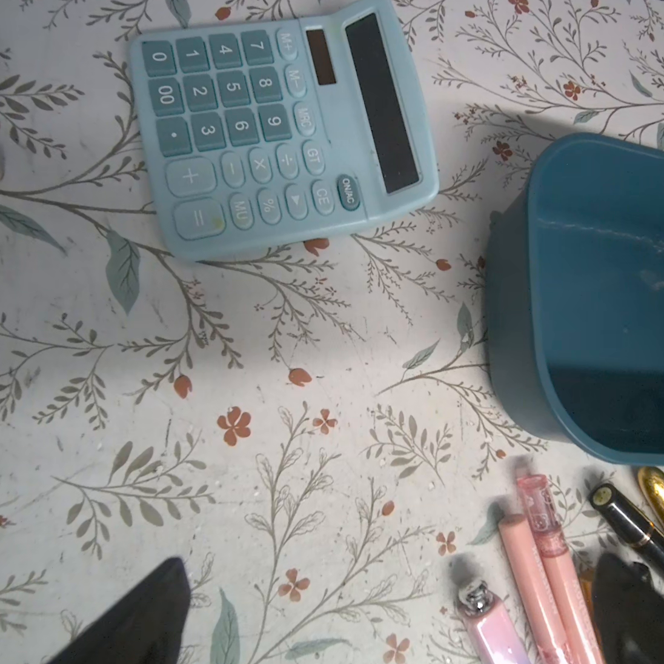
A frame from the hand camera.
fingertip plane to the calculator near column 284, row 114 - 18.5 cm
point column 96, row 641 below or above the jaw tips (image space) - below
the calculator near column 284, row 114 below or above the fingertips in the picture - above
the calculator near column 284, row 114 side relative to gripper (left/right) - left
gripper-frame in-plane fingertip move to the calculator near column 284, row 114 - left by 5.5 cm, then up by 9.3 cm
